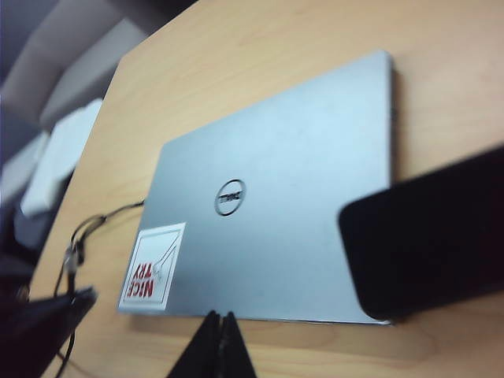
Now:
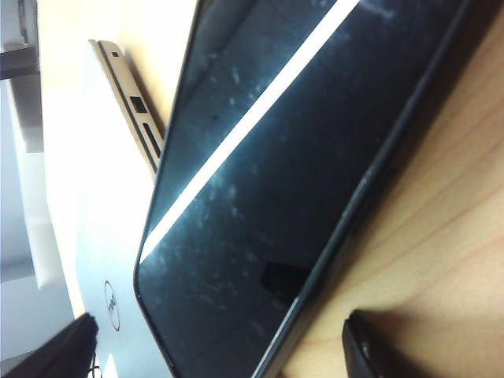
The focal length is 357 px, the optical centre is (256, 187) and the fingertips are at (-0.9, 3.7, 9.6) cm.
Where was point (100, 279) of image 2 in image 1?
[219, 176]
